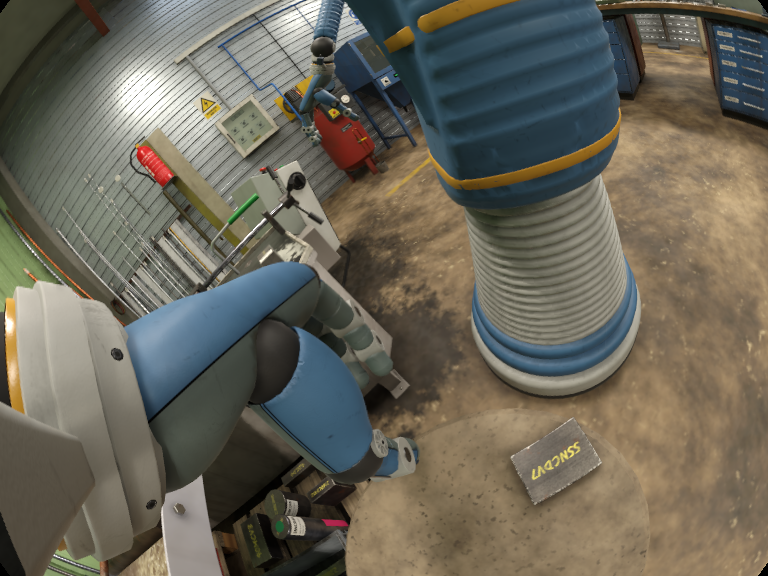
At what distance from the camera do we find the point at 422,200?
194.1 cm

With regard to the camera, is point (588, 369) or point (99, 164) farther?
point (99, 164)

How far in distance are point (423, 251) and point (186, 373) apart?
60.48 inches

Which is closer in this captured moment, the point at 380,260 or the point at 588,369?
the point at 588,369

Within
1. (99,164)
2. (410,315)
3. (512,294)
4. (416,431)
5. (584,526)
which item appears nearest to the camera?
(584,526)

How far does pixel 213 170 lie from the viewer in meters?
2.43

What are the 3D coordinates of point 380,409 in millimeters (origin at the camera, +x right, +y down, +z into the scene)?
(-14, 482, 1059)

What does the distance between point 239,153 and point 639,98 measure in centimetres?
382.1

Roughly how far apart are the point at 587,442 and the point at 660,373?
30.33 inches

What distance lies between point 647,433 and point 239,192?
192.1cm

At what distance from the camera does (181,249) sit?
253.1cm

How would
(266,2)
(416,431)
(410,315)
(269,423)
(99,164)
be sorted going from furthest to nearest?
1. (266,2)
2. (99,164)
3. (410,315)
4. (416,431)
5. (269,423)

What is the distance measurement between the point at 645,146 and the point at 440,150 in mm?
1772

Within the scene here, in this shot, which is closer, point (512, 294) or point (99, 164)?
point (512, 294)

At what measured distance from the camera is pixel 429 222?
1.71 meters

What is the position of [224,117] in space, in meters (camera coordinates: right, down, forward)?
(-1.572, -1.681, 2.146)

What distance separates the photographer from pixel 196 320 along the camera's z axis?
81 mm

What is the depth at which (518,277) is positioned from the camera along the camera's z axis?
53.8cm

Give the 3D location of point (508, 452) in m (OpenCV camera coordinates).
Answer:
(0.120, 0.159, 0.225)

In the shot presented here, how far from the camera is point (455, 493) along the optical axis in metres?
0.22

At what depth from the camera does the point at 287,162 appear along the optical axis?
281.6 centimetres

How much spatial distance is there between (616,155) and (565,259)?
1.45m

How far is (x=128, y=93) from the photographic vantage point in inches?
61.50
